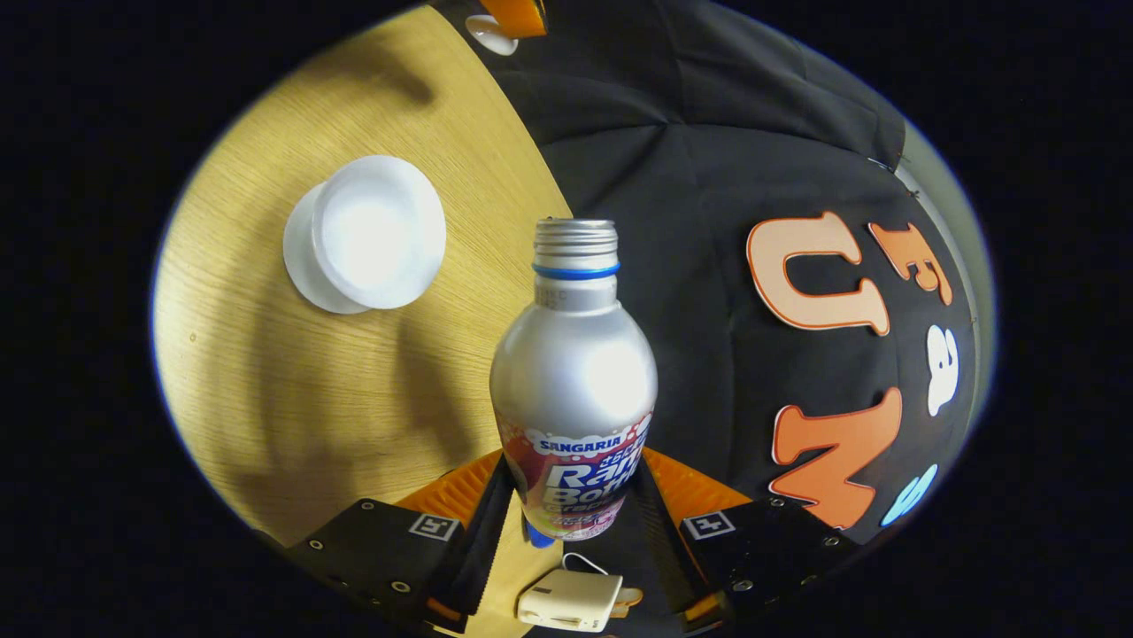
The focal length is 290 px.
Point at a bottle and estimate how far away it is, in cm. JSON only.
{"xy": [572, 364], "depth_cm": 8.4}
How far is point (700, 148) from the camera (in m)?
0.479
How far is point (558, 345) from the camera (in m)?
0.086
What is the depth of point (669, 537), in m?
0.068
